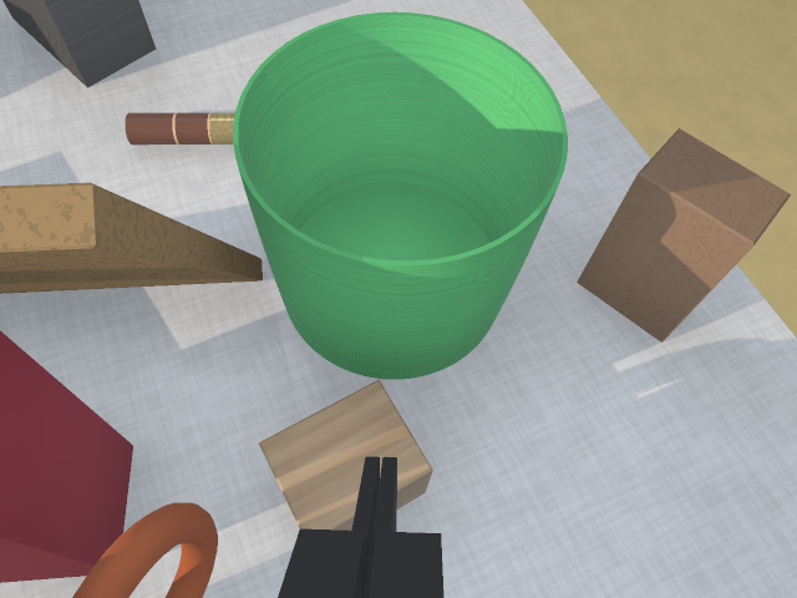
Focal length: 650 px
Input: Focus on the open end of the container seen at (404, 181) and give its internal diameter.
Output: about 10 cm
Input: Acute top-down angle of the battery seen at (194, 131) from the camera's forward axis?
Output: about 84°
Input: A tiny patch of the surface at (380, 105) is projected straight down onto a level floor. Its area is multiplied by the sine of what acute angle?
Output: about 2°
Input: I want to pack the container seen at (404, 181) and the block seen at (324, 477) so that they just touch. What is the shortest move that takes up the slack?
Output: about 1 cm
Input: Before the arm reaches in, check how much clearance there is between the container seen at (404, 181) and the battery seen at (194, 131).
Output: about 5 cm
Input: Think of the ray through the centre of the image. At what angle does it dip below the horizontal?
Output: about 61°
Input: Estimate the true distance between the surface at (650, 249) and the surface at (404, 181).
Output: about 11 cm
